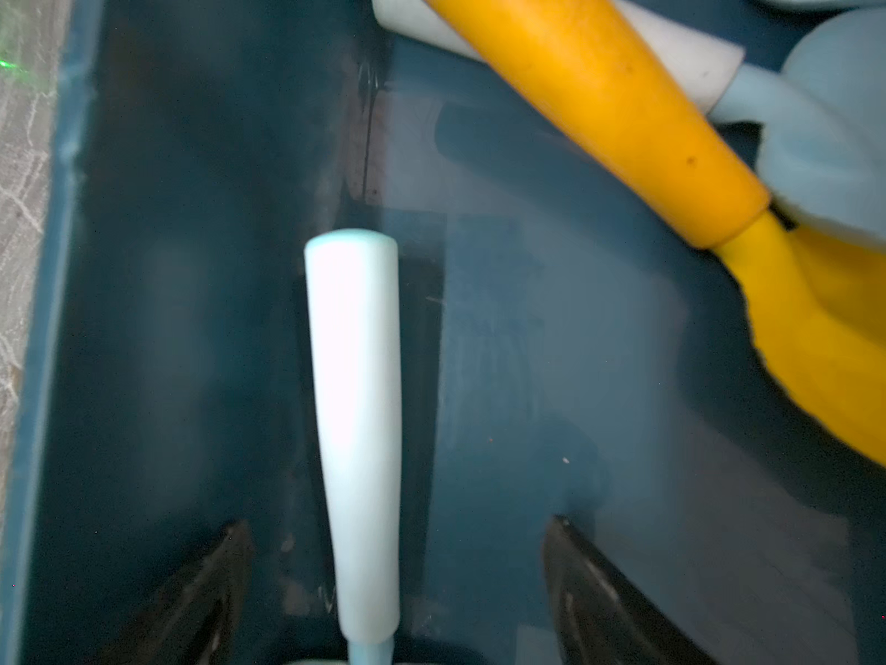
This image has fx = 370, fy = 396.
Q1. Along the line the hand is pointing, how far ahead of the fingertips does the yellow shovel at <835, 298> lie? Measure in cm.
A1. Approx. 2.7cm.

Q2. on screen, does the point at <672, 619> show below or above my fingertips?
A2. In the picture, the point at <672, 619> is below the fingertips.

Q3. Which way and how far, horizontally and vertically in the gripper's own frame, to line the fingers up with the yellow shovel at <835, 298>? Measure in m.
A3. Aligning the claw with the yellow shovel at <835, 298> in the end effector's frame takes 0.111m to the right and 0.052m up.

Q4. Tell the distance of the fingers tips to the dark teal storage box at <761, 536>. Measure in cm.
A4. About 9.5cm.

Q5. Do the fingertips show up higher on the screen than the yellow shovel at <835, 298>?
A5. No.

